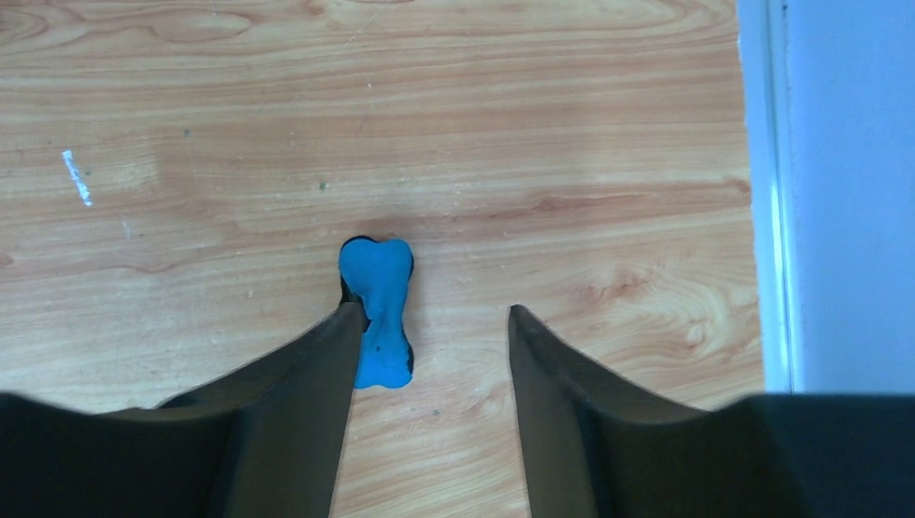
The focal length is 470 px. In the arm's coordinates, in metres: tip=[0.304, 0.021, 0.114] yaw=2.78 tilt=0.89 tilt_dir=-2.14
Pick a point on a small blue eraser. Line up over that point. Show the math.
Small blue eraser: at (377, 308)
Spot straight below the gripper: (401, 295)
Offset right in the picture ≈ -0.012 m
Offset up in the picture ≈ -0.006 m
Picture right, in the arm's axes = (cos(yaw), sin(yaw)) = (cos(2.78), sin(2.78)) = (-0.935, 0.354)
Picture up, in the arm's axes = (-sin(yaw), cos(yaw)) = (-0.354, -0.935)
Move = offset right × picture right + offset up × picture up = -0.012 × (-0.935, 0.354) + (-0.006) × (-0.354, -0.935) = (0.013, 0.001) m
Goal = tip + move = (0.304, 0.021) + (0.013, 0.001) = (0.317, 0.022) m
Distance to move = √(0.013² + 0.001²) = 0.013 m
Lined up before the move (within 0.02 m)? 0.013 < 0.02, so yes
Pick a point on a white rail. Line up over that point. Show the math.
White rail: at (773, 194)
Spot straight below the gripper: (401, 295)
Offset right in the picture ≈ 0.277 m
Offset up in the picture ≈ 0.064 m
Picture right, in the arm's axes = (cos(yaw), sin(yaw)) = (cos(2.78), sin(2.78)) = (-0.935, 0.354)
Picture up, in the arm's axes = (-sin(yaw), cos(yaw)) = (-0.354, -0.935)
Move = offset right × picture right + offset up × picture up = 0.277 × (-0.935, 0.354) + 0.064 × (-0.354, -0.935) = (-0.282, 0.038) m
Goal = tip + move = (0.304, 0.021) + (-0.282, 0.038) = (0.022, 0.059) m
Distance to move = √((-0.282)² + 0.038²) = 0.285 m
Lined up before the move (within 0.02 m)? 0.285 ≥ 0.02, so no
